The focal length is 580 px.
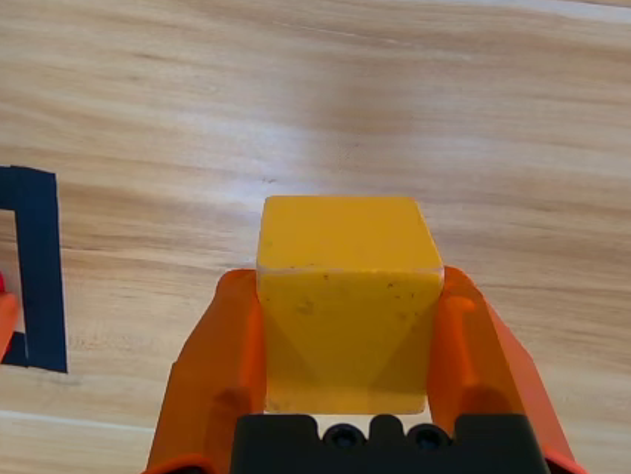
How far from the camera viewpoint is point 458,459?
2.92 inches

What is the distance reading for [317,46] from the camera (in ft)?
0.753

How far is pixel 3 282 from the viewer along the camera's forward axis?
27.1 cm

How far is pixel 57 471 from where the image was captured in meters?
0.308

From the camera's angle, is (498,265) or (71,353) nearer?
(498,265)

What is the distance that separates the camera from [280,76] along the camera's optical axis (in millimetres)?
234

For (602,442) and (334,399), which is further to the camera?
(602,442)

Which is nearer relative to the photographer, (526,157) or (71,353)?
(526,157)

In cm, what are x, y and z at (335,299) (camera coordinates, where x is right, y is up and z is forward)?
(0.4, -1.4, 12.6)

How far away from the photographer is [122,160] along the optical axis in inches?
9.80

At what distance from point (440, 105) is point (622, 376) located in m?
0.157

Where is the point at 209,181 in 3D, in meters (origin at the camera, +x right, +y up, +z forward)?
(-0.045, 0.024, 0.250)

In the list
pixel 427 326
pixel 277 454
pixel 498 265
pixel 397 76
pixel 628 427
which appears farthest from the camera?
pixel 628 427

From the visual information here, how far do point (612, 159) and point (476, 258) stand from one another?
0.224 feet

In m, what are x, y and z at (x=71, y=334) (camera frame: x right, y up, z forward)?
(-0.118, -0.047, 0.279)

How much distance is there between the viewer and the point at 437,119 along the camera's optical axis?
9.30 inches

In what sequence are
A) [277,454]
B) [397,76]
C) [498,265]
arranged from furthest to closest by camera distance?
1. [498,265]
2. [397,76]
3. [277,454]

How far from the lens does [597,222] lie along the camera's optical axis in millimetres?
247

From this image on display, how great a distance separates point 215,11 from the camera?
0.745ft

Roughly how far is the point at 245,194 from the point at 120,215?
0.186 ft

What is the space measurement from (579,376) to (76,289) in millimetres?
242

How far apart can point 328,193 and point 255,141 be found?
0.037m

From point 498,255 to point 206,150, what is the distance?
134 millimetres
